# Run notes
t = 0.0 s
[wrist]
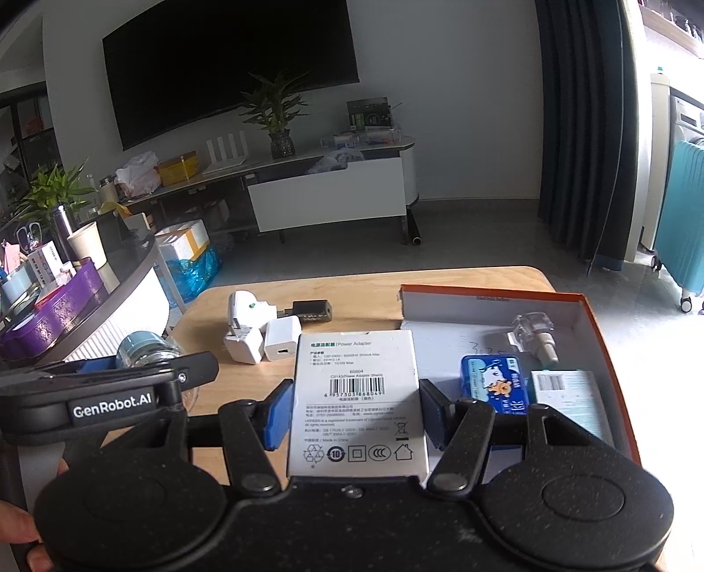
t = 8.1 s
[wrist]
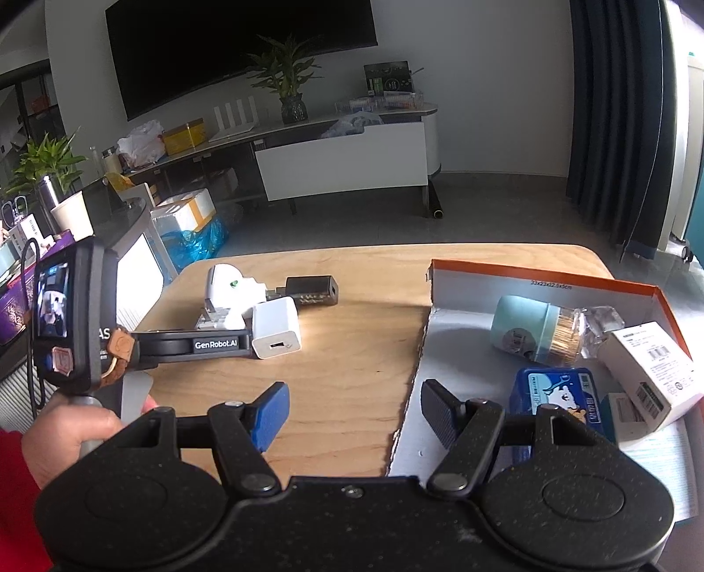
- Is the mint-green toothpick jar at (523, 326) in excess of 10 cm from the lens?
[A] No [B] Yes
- [B] Yes
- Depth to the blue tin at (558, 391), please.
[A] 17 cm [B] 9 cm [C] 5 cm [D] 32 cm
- [A] 17 cm
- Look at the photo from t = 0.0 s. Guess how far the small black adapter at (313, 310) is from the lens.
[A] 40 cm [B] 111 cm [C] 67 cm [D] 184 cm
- [A] 40 cm
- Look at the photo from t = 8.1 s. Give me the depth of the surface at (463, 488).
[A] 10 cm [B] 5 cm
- [B] 5 cm
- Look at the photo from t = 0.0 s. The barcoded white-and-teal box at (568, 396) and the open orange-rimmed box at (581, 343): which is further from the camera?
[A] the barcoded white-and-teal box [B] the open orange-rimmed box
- [B] the open orange-rimmed box
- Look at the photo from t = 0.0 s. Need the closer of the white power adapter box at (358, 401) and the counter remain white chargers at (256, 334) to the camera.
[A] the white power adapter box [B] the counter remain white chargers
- [A] the white power adapter box
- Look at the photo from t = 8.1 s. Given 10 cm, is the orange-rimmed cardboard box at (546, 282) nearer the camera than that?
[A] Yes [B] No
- [B] No
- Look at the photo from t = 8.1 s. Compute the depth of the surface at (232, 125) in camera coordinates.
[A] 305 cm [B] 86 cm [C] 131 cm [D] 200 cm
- [C] 131 cm
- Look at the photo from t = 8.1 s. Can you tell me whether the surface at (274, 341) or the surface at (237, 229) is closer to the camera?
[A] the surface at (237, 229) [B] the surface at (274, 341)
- [B] the surface at (274, 341)
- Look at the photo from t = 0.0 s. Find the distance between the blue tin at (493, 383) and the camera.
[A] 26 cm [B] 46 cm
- [A] 26 cm
